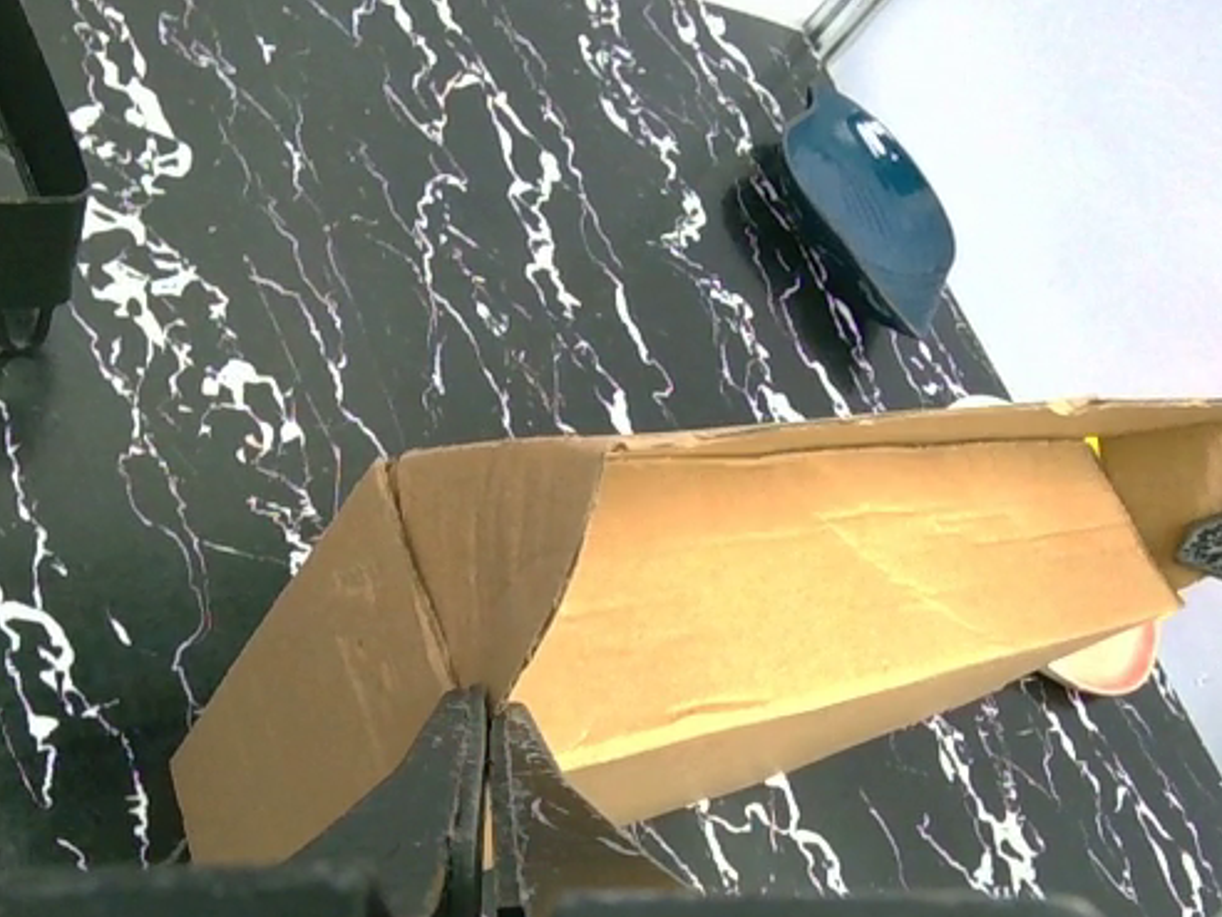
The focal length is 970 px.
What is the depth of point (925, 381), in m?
0.646
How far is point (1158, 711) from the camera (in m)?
0.624
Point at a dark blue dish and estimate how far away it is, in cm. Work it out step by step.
Position in the image: (875, 217)
Endpoints: (797, 117), (937, 301)
Size in the image = √((937 − 797)² + (301 − 117)²) = 231 px
Physical size ≈ 15.5 cm
Distance = focal length × physical size / size in the image = 970 × 15.5 / 231 = 65.1 cm
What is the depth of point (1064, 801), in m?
0.534
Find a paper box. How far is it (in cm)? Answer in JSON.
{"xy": [714, 610], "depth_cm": 20.3}
